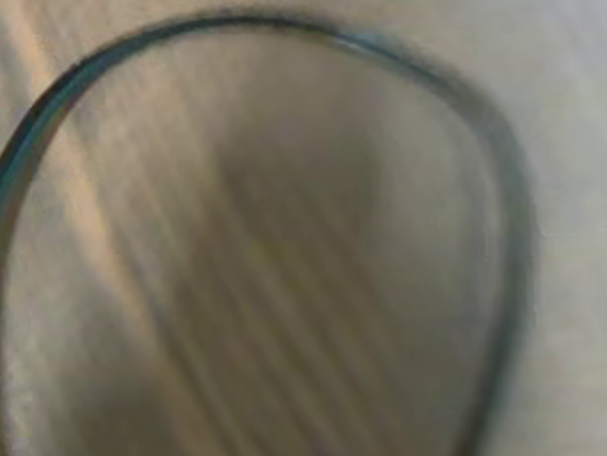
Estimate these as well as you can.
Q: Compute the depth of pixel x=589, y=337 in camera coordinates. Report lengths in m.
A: Approximately 0.242 m.
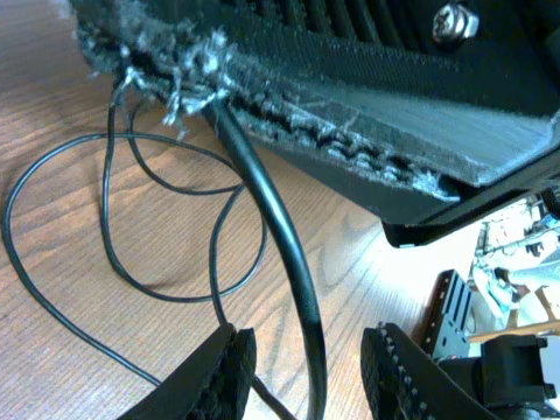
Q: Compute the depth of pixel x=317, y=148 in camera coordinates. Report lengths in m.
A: Approximately 0.070 m.
